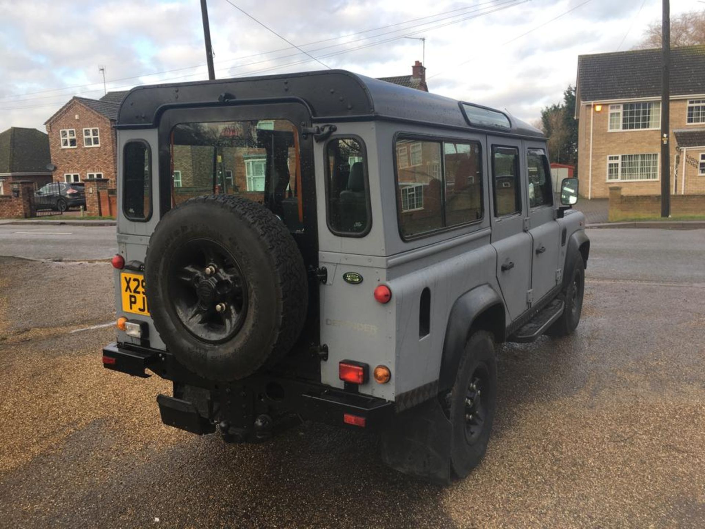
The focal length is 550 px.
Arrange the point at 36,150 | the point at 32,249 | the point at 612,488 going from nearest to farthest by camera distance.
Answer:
the point at 612,488 → the point at 32,249 → the point at 36,150

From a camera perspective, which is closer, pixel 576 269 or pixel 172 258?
pixel 172 258

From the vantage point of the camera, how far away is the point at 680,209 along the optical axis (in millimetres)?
19328

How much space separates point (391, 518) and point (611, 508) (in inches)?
47.4

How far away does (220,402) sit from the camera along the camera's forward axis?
3.12 m

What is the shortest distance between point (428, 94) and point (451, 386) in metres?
1.64

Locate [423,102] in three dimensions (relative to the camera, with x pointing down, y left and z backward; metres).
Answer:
(-0.87, -0.38, -2.98)

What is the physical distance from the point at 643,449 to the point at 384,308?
2.26 meters

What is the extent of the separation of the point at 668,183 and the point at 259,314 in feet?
64.4

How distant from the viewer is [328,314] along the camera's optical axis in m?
2.79

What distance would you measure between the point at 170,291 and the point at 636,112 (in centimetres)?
3399

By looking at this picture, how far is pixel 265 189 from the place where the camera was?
3045 millimetres

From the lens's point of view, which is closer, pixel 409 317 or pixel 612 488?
pixel 409 317

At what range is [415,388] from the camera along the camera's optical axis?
2770 millimetres

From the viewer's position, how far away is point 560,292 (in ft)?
18.2

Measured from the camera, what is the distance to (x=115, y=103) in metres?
41.2

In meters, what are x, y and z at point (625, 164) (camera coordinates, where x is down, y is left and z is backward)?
(-5.68, -15.47, -31.42)

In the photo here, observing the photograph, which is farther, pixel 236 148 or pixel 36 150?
pixel 36 150

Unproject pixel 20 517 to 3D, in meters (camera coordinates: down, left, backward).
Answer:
(1.38, 1.82, -3.04)

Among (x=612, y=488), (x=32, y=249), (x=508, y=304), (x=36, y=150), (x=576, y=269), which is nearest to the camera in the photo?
(x=612, y=488)

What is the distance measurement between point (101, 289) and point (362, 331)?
739 centimetres

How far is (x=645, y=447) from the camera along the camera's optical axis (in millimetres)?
3639

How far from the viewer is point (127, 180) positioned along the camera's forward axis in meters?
3.47
